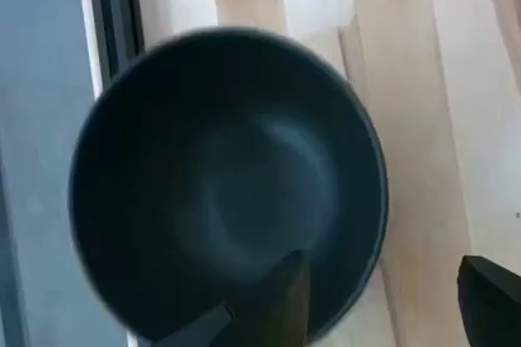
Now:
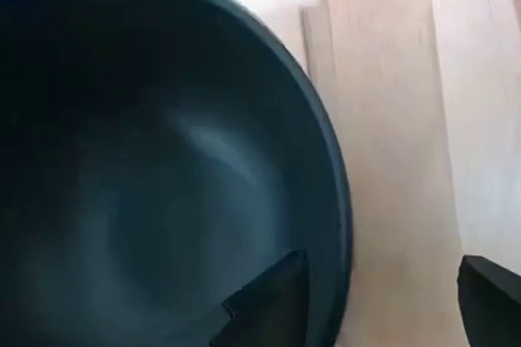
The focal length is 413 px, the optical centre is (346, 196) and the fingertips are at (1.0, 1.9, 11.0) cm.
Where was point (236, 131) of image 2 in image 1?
[305, 128]
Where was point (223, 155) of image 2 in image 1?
[294, 145]
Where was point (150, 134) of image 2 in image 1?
[245, 130]
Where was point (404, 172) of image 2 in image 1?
[420, 146]
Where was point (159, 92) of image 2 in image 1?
[250, 104]
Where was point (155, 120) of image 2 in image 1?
[247, 122]
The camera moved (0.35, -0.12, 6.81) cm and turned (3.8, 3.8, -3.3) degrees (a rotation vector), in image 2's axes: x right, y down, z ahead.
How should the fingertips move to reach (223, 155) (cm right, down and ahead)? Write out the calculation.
In image 1: (294, 145)
Lens distortion: small
With the camera's turn undone = (294, 145) rotated by (-3.8, -3.8, 3.3) degrees = (269, 169)
Disparity in x = 269 − 223 = 46 px
Pixels from centre = 269 − 346 = -77 px
Depth = (focal length × move right − pixels from centre × move ahead) / disparity = (413 × 0.35 − (-77) × 6.81) / 46 = (144.55 − (-524.37)) / 46 = 668.92 / 46 = 14.5 cm
Right of the camera = (x − centre x) × depth / focal length = (223 − 346) × 14.5 / 413 = -4.3 cm
Down from the camera = (y − centre y) × depth / focal length = (155 − 196) × 14.5 / 413 = -1.4 cm
From the fingertips = (right, down, depth) − fingertips = (-4.3, -1.4, 14.5) − (1.0, 1.9, 11.0) = (-5.3, -3.3, 3.5) cm
Between the fingers? no
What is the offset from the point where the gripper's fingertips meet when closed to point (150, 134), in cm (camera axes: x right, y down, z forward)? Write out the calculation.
In image 1: (245, 130)
Lens distortion: small
With the camera's turn undone = (245, 130) rotated by (-3.8, -3.8, 3.3) degrees = (220, 150)
Disparity in x = 220 − 150 = 70 px
Pixels from centre = 220 − 346 = -126 px
Depth = (focal length × move right − pixels from centre × move ahead) / disparity = (413 × 0.35 − (-126) × 6.81) / 70 = (144.55 − (-858.06)) / 70 = 1002.61 / 70 = 14.3 cm
Right of the camera = (x − centre x) × depth / focal length = (150 − 346) × 14.3 / 413 = -6.8 cm
Down from the camera = (y − centre y) × depth / focal length = (134 − 196) × 14.3 / 413 = -2.1 cm
From the fingertips = (right, down, depth) − fingertips = (-6.8, -2.1, 14.3) − (1.0, 1.9, 11.0) = (-7.8, -4.0, 3.3) cm
Between the fingers? no
